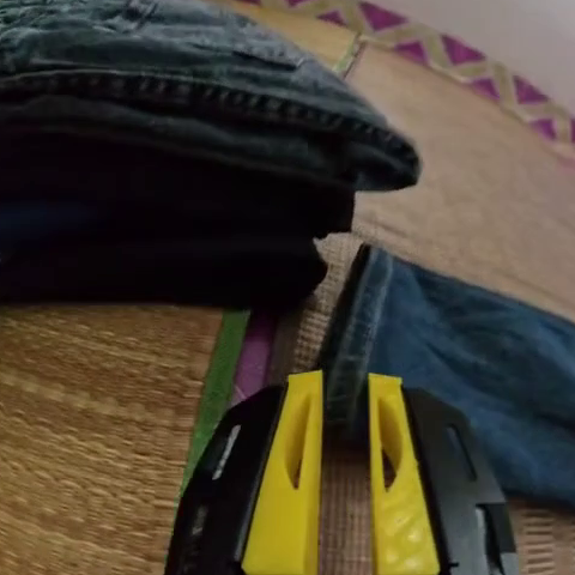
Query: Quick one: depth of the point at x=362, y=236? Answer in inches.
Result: roughly 13.9 in
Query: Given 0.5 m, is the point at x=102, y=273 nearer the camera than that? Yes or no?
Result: yes
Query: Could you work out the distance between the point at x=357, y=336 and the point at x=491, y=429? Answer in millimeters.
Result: roughly 142 mm
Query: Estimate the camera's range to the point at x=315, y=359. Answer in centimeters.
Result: roughly 24.7 cm
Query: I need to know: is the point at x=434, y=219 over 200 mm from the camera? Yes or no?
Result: yes
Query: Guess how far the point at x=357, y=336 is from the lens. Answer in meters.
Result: roughly 0.241 m
